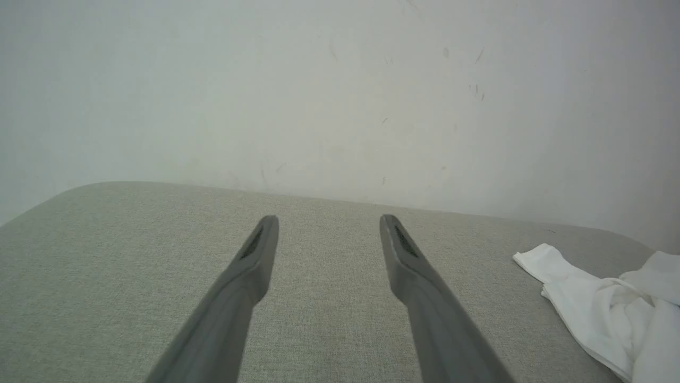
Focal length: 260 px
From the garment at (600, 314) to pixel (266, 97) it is 54 centimeters.
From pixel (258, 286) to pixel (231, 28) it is 49 centimeters.
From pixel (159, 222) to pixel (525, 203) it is 74 centimeters.
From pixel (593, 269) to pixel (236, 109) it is 64 centimeters.
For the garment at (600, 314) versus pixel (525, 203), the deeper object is pixel (525, 203).
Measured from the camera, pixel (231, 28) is 44 centimeters away.
